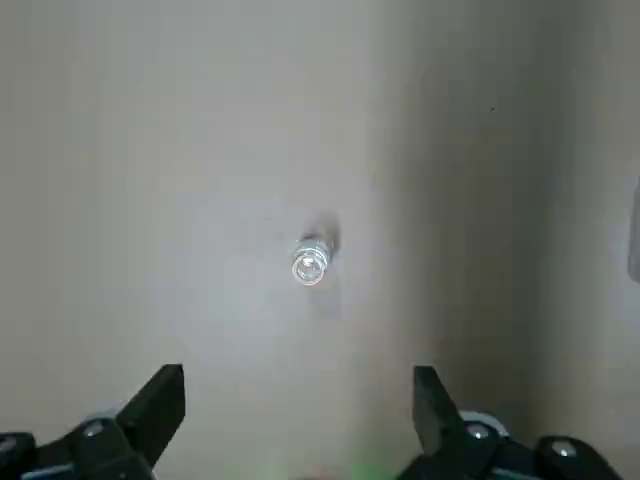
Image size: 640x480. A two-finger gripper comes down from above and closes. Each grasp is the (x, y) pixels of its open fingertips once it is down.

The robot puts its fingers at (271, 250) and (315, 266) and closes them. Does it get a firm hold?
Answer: No

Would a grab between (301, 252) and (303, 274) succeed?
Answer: No

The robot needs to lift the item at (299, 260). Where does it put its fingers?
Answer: [[288, 254], [332, 266]]

